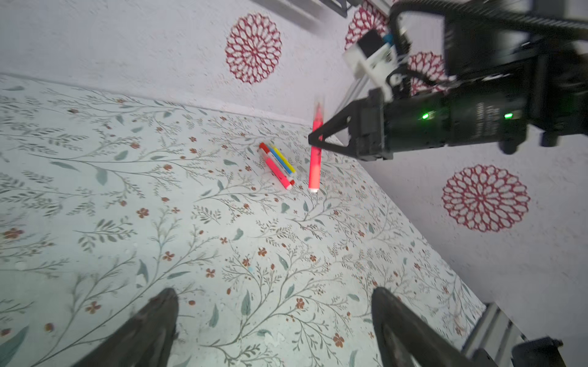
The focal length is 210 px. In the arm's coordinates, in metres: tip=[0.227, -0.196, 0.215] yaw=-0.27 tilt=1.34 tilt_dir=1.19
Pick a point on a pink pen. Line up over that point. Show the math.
Pink pen: pixel (286, 184)
Going straight down, the gripper lands: below the picture
Error right in the picture ~ 0.124 m
Error up in the picture ~ 0.333 m
Picture right, in the arm's axes = (cos(yaw), sin(yaw)) = (cos(-0.27), sin(-0.27)) = (0.964, -0.267)
Picture up, in the arm's axes = (-sin(yaw), cos(yaw)) = (0.267, 0.964)
Move = error right * picture right + error up * picture up = 0.124 * (0.964, -0.267) + 0.333 * (0.267, 0.964) = (0.208, 0.288) m
Target = tip + move = (0.227, -0.196) + (0.208, 0.288) = (0.435, 0.092) m
Distance to move = sqrt(0.208**2 + 0.288**2) = 0.355 m
Lined up already (within 0.02 m)? 0.355 >= 0.02, so no
